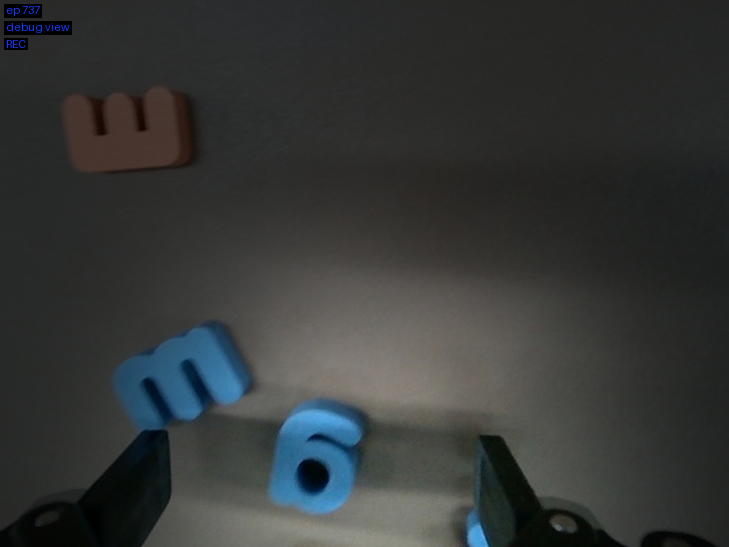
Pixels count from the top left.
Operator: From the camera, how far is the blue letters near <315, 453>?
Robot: Around 14.9 cm.
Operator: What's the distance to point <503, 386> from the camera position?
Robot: Around 14.7 cm.
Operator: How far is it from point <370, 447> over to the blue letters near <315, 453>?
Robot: Around 1.7 cm.
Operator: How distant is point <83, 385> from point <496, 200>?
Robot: Around 13.6 cm.
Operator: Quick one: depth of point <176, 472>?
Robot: Around 16.4 cm.
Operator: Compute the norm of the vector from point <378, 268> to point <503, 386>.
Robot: Around 4.8 cm.
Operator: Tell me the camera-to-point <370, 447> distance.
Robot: Around 15.5 cm.
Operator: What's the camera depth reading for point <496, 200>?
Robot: Around 13.6 cm.
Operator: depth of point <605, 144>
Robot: Around 13.0 cm.
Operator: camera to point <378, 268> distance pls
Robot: Around 14.3 cm.
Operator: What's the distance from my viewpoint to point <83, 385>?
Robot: Around 16.1 cm.
